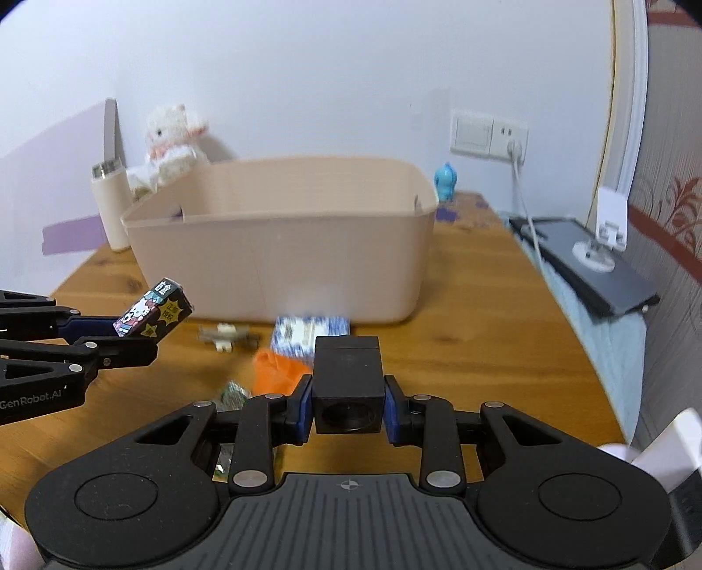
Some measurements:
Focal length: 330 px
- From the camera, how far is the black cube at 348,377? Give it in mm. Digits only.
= 129
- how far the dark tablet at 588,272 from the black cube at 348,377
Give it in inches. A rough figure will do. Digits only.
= 22
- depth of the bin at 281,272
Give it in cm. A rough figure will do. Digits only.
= 26
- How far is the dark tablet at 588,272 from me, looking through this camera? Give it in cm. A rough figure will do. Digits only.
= 48
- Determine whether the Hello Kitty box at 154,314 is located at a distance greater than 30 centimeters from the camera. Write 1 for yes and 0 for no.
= 0
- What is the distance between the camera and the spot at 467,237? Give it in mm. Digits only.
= 477
